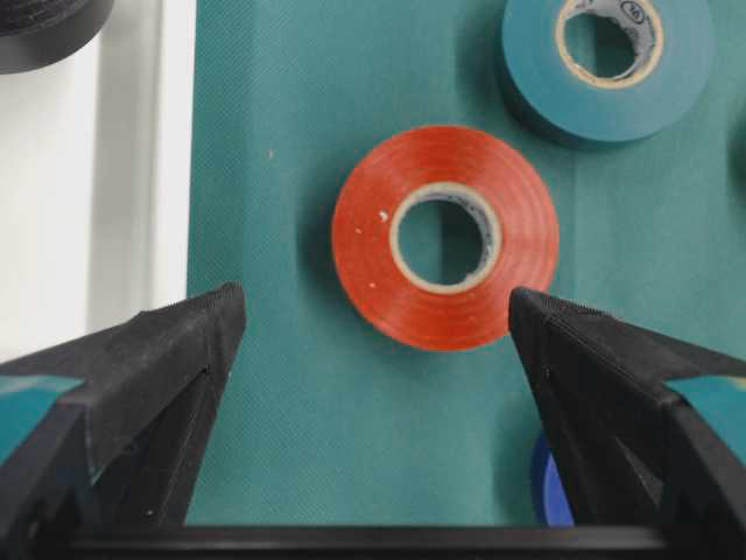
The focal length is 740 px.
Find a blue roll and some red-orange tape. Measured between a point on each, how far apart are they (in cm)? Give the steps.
Blue roll: at (576, 105), depth ≈ 24.9 cm
Red-orange tape: at (457, 163), depth ≈ 24.4 cm
Difference in the image plane ≈ 4.5 cm
Depth difference = 24.9 - 24.4 = 0.5 cm
Total distance = √(difference in the image plane² + depth difference²) = √(4.5² + 0.5²) = 4.5 cm
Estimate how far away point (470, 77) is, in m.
0.27
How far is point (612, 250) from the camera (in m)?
0.26
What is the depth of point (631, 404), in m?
0.10
